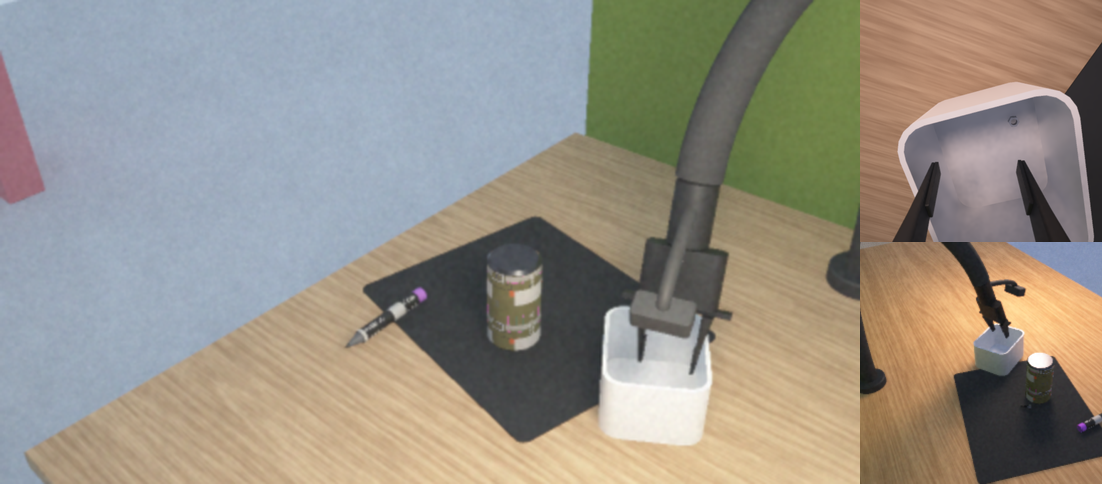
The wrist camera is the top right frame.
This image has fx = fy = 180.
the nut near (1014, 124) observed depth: 182 millimetres
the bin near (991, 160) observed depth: 195 millimetres
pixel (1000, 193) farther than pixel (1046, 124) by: 49 millimetres
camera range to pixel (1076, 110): 104 millimetres
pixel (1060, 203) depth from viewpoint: 172 millimetres
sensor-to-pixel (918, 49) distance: 168 millimetres
